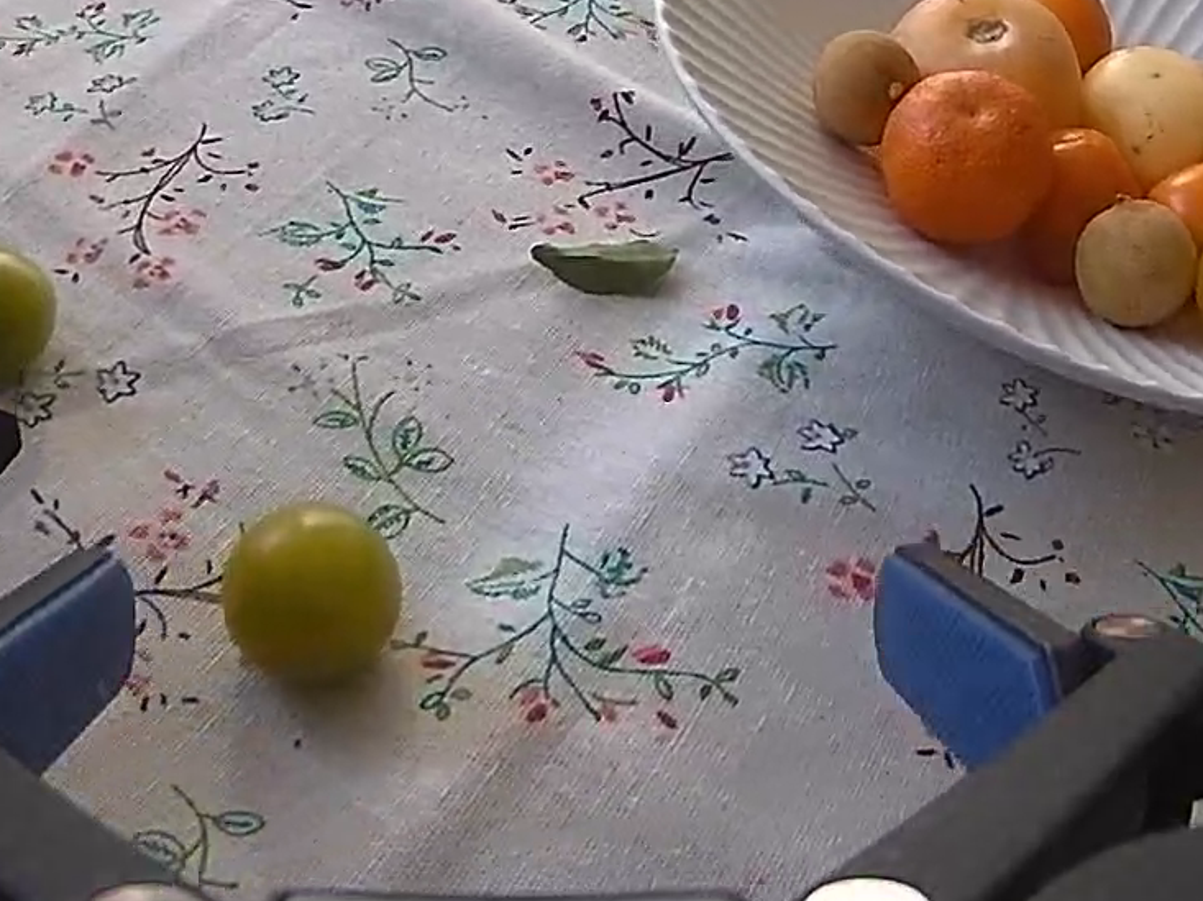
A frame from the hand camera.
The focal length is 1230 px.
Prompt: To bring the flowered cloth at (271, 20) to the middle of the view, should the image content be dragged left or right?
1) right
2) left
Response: 1

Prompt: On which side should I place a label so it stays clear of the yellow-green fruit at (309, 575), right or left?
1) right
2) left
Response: 1

